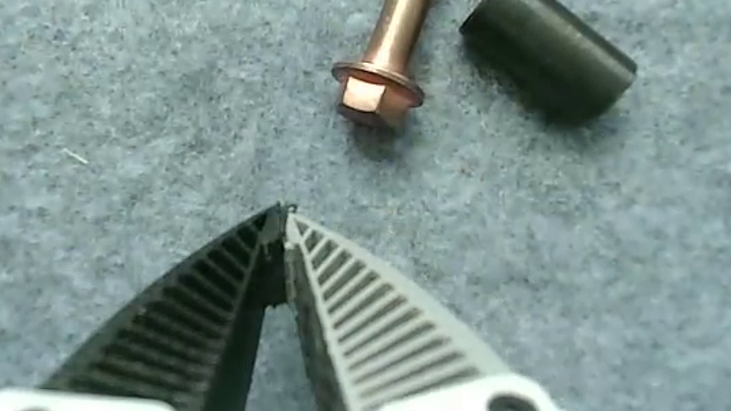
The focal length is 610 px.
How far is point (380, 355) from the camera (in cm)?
8.7
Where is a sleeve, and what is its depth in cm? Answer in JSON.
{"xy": [549, 46], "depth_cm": 12.7}
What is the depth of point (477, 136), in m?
0.140
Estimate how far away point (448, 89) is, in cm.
14.1
